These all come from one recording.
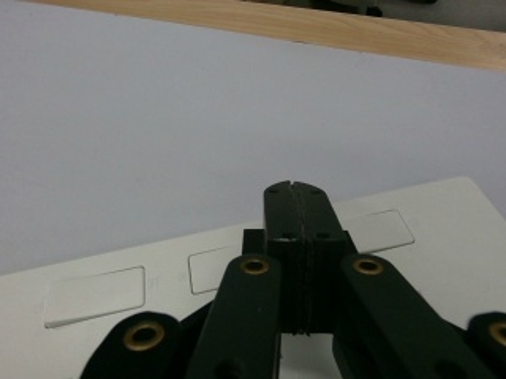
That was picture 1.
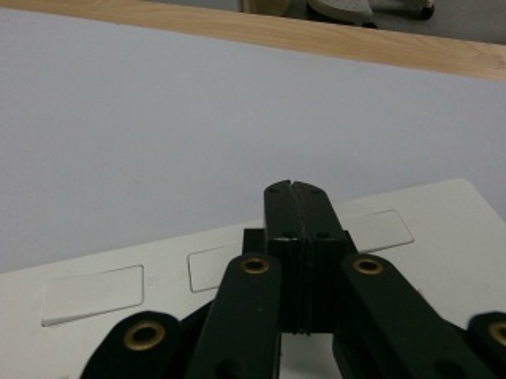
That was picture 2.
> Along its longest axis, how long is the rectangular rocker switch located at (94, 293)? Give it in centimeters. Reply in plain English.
I'd say 3.0 cm.
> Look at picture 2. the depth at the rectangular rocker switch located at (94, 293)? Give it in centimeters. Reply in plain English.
Roughly 10.4 cm from the viewpoint.
